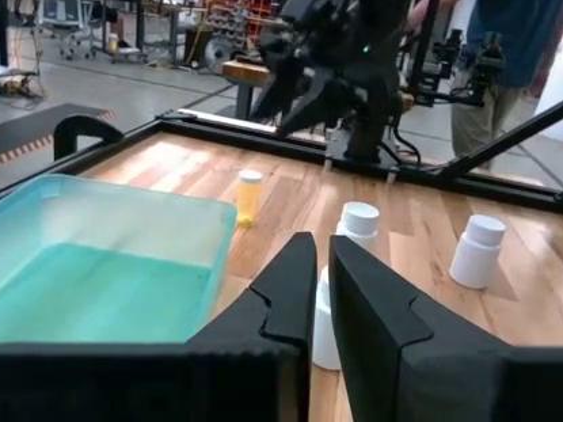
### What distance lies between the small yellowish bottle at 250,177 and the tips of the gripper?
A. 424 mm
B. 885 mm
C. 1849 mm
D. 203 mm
A. 424 mm

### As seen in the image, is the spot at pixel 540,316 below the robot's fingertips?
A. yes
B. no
A. yes

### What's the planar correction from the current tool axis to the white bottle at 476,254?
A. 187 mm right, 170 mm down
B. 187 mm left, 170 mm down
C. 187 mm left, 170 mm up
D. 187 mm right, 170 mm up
A. 187 mm right, 170 mm down

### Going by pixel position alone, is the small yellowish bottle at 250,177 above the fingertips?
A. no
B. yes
B. yes

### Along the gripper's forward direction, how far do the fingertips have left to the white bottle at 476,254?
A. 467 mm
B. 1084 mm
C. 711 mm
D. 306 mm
D. 306 mm

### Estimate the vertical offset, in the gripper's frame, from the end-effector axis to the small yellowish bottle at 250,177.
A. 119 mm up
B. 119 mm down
B. 119 mm down

